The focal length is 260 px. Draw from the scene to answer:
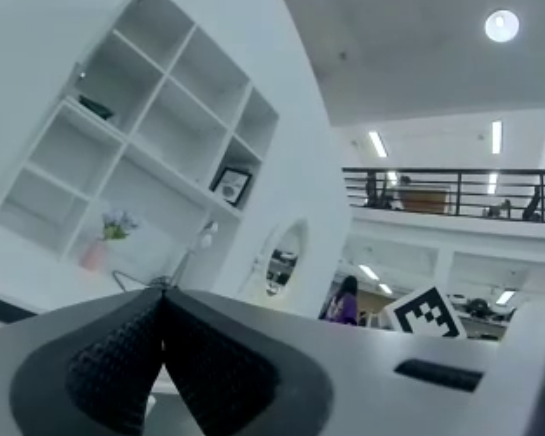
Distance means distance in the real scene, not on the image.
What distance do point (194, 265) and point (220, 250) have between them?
148mm

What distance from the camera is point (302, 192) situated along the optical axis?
7.013 ft

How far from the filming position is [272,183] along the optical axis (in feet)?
6.01

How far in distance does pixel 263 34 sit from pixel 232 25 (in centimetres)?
31.6

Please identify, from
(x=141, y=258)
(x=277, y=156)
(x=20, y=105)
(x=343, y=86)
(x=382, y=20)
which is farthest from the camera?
(x=343, y=86)

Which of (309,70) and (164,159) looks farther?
(309,70)

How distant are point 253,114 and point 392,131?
5162mm

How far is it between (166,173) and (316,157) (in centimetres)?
150.9

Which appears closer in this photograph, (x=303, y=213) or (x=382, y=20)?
(x=303, y=213)

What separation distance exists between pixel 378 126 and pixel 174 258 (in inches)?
216.70

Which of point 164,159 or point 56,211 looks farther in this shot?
point 164,159

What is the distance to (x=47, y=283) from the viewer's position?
0.51 meters

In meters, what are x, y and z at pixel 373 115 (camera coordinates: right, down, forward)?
(2.232, -2.014, 5.608)

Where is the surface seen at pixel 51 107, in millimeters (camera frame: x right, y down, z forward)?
(-652, -324, 554)

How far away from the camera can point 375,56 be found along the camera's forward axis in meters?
4.61

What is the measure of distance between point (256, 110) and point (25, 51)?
46.92 inches

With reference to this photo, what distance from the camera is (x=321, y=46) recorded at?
15.071ft

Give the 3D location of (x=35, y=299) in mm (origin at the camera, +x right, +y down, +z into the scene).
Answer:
(-462, 203, 404)

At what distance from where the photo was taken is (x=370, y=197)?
5018 millimetres

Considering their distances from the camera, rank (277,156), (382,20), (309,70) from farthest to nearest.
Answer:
(382,20), (309,70), (277,156)

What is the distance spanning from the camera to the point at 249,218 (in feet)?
5.61

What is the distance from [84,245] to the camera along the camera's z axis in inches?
35.75

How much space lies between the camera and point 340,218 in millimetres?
2775
